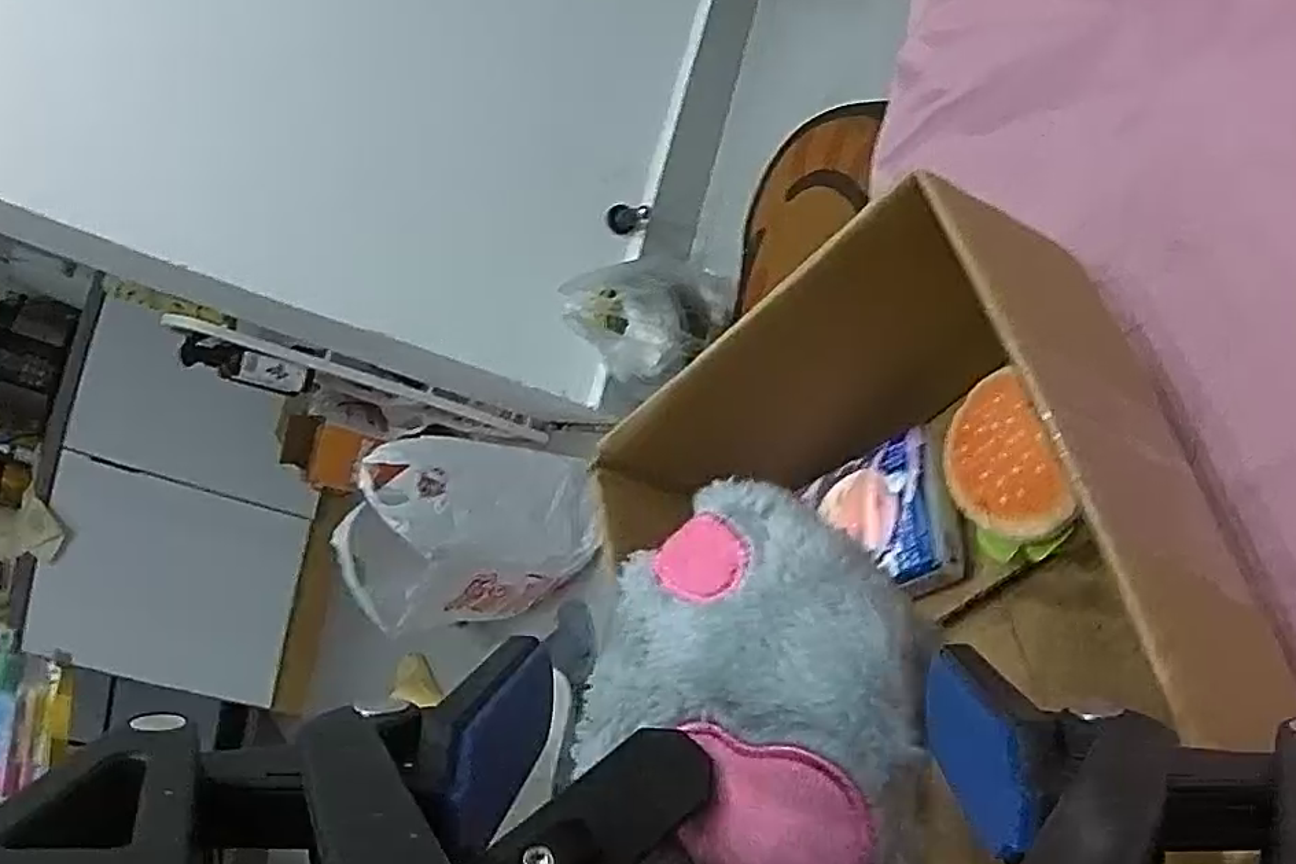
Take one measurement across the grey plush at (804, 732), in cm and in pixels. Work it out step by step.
Actual span ~ 7.6 cm
Edges: (620, 575), (920, 831)
Apparent span = sqrt((920 - 620)**2 + (831 - 575)**2) = 394 px
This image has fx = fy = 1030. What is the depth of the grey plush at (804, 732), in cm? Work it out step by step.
Distance from the camera = focal length * actual span / apparent span = 1030 * 7.6 / 394 = 19.9 cm
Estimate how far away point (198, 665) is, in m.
2.076
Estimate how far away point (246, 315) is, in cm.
118.0
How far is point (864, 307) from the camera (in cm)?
29.9
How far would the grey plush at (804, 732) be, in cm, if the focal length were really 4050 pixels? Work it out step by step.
Distance from the camera = focal length * actual span / apparent span = 4050 * 7.6 / 394 = 78.1 cm
